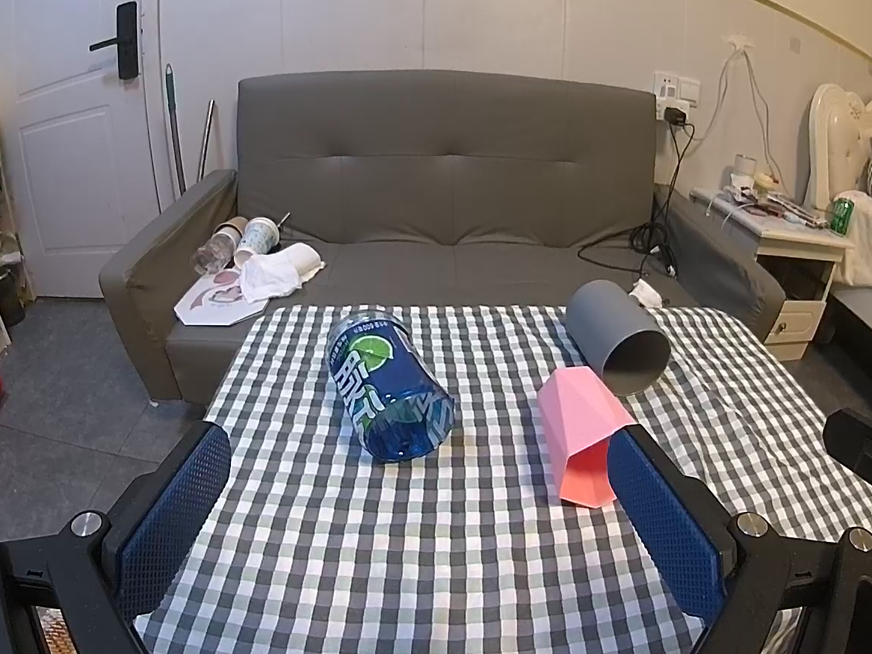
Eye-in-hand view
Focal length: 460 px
Between the grey sofa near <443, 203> and the grey cup near <619, 339>, which is nearer the lens?
Answer: grey cup
What width must the gripper clear to close on the blue printed cup near <388, 388>? I need it in cm. Number only.
Answer: 6.6
Between the blue printed cup near <388, 388> and the checked tablecloth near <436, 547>, which is nearer the lens?
Answer: checked tablecloth
how far away is the pink faceted cup near <579, 433> from the camera in this shot
I need it in cm. Number only.
Answer: 27.4
Find the real distance, not the image one, between the grey sofa and the pink faceted cup near <579, 433>. I need it in cm. Number only.
Answer: 97.3
how far away is the checked tablecloth from the grey cup near <619, 339>
I need it in cm. Number only.
Answer: 21.7
length the blue printed cup near <388, 388> please
I need it in cm. Number only.
Answer: 12.0
